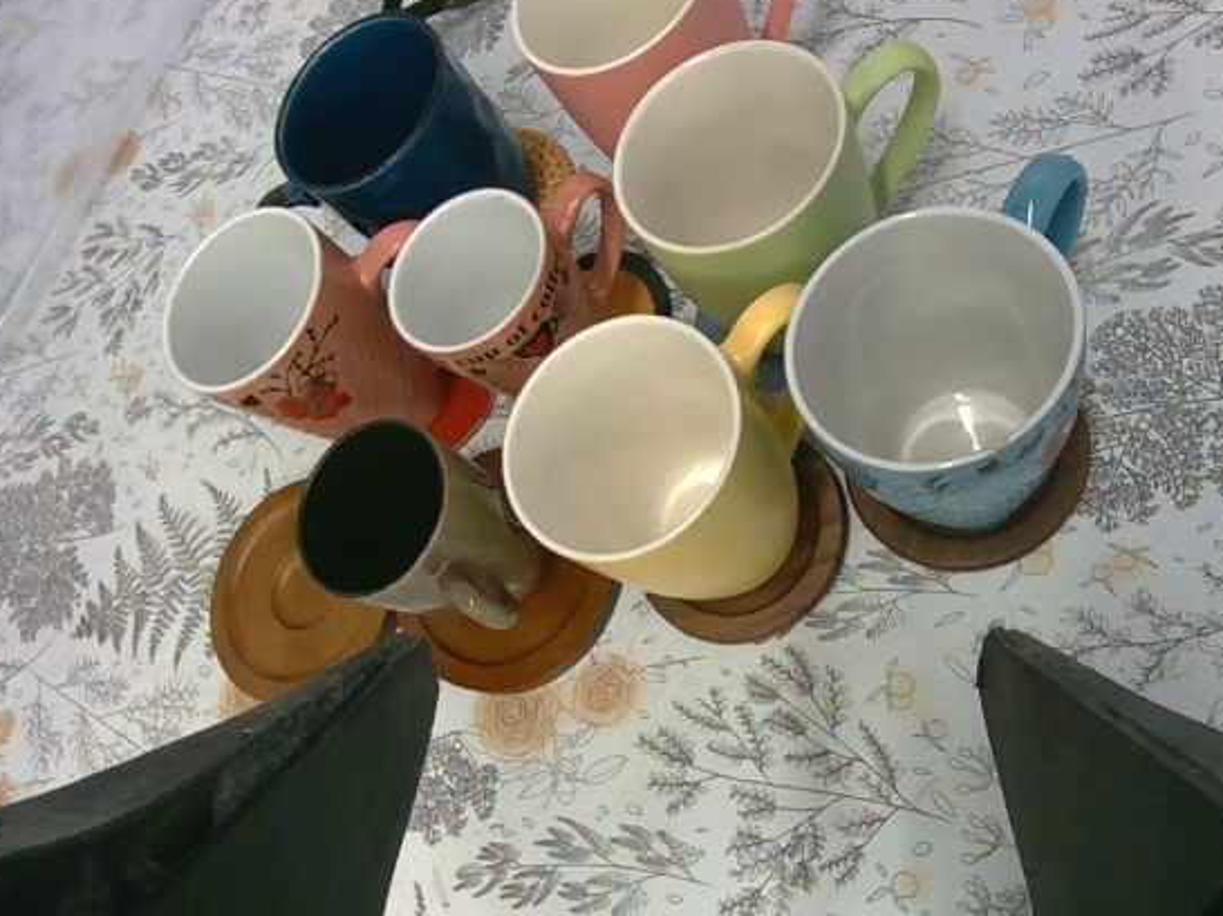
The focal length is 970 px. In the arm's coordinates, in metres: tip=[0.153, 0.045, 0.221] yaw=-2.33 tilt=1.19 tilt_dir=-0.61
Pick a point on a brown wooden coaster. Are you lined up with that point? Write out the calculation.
Brown wooden coaster: at (948, 549)
Going straight down, the gripper lands at: (931, 748)
Gap right in the picture ≈ 0.012 m
Gap up in the picture ≈ 0.070 m
Picture right, in the arm's axes = (cos(yaw), sin(yaw)) = (cos(-2.33), sin(-2.33)) = (-0.688, -0.725)
Picture up, in the arm's axes = (-sin(yaw), cos(yaw)) = (0.725, -0.688)
Move = gap right × picture right + gap up × picture up = 0.012 × (-0.688, -0.725) + 0.070 × (0.725, -0.688) = (0.042, -0.057) m
Goal = tip + move = (0.153, 0.045) + (0.042, -0.057) = (0.195, -0.012) m
Length of the move = √(0.042² + (-0.057)²) = 0.071 m
Lined up (within 0.02 m)? 0.071 ≥ 0.02, so no
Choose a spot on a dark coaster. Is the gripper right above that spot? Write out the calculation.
Dark coaster: at (500, 661)
Going straight down, the gripper lands at: (931, 748)
Gap right in the picture ≈ -0.174 m
Gap up in the picture ≈ 0.040 m
Picture right, in the arm's axes = (cos(yaw), sin(yaw)) = (cos(-2.33), sin(-2.33)) = (-0.688, -0.725)
Picture up, in the arm's axes = (-sin(yaw), cos(yaw)) = (0.725, -0.688)
Move = gap right × picture right + gap up × picture up = -0.174 × (-0.688, -0.725) + 0.040 × (0.725, -0.688) = (0.149, 0.099) m
Goal = tip + move = (0.153, 0.045) + (0.149, 0.099) = (0.302, 0.144) m
Length of the move = √(0.149² + 0.099²) = 0.179 m
Lined up (within 0.02 m)? 0.179 ≥ 0.02, so no
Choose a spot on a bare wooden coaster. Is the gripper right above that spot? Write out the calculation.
Bare wooden coaster: at (287, 628)
Going straight down, the gripper lands at: (931, 748)
Gap right in the picture ≈ -0.293 m
Gap up in the picture ≈ 0.064 m
Picture right, in the arm's axes = (cos(yaw), sin(yaw)) = (cos(-2.33), sin(-2.33)) = (-0.688, -0.725)
Picture up, in the arm's axes = (-sin(yaw), cos(yaw)) = (0.725, -0.688)
Move = gap right × picture right + gap up × picture up = -0.293 × (-0.688, -0.725) + 0.064 × (0.725, -0.688) = (0.248, 0.168) m
Goal = tip + move = (0.153, 0.045) + (0.248, 0.168) = (0.401, 0.213) m
Length of the move = √(0.248² + 0.168²) = 0.300 m
Lined up (within 0.02 m)? 0.300 ≥ 0.02, so no
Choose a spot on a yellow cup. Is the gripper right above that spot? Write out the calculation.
Yellow cup: at (643, 444)
Going straight down, the gripper lands at: (931, 748)
Gap right in the picture ≈ -0.091 m
Gap up in the picture ≈ 0.111 m
Picture right, in the arm's axes = (cos(yaw), sin(yaw)) = (cos(-2.33), sin(-2.33)) = (-0.688, -0.725)
Picture up, in the arm's axes = (-sin(yaw), cos(yaw)) = (0.725, -0.688)
Move = gap right × picture right + gap up × picture up = -0.091 × (-0.688, -0.725) + 0.111 × (0.725, -0.688) = (0.143, -0.010) m
Goal = tip + move = (0.153, 0.045) + (0.143, -0.010) = (0.296, 0.035) m
Length of the move = √(0.143² + (-0.010)²) = 0.143 m
Lined up (within 0.02 m)? 0.143 ≥ 0.02, so no
